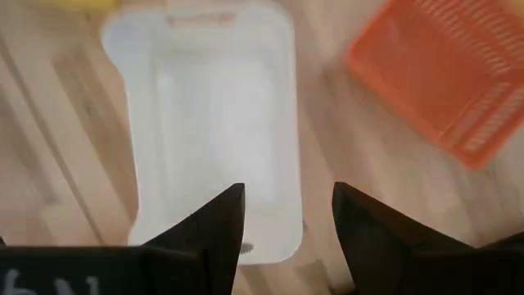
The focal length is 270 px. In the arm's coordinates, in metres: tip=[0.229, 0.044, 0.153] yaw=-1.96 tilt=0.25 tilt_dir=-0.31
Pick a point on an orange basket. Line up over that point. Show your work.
Orange basket: at (435, 56)
Where the gripper would land: (277, 147)
Gap right in the picture ~ 0.160 m
Gap up in the picture ~ 0.093 m
Picture right, in the arm's axes = (cos(yaw), sin(yaw)) = (cos(-1.96), sin(-1.96)) = (-0.379, -0.925)
Picture up, in the arm's axes = (-sin(yaw), cos(yaw)) = (0.925, -0.379)
Move = gap right * picture right + gap up * picture up = 0.160 * (-0.379, -0.925) + 0.093 * (0.925, -0.379) = (0.025, -0.183) m
New position = tip + move = (0.229, 0.044) + (0.025, -0.183) = (0.254, -0.139) m
Distance to move = sqrt(0.025**2 + (-0.183)**2) = 0.185 m
Lined up to begin with (within 0.02 m)? 0.185 >= 0.02, so no
